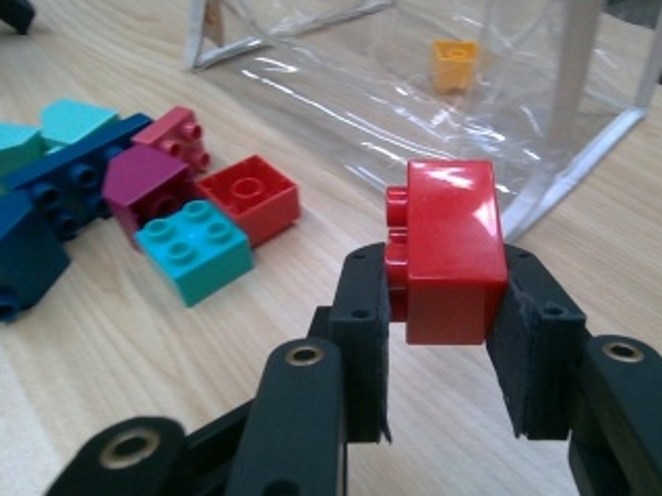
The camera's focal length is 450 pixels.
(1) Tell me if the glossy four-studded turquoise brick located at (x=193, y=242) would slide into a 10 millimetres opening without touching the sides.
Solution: no
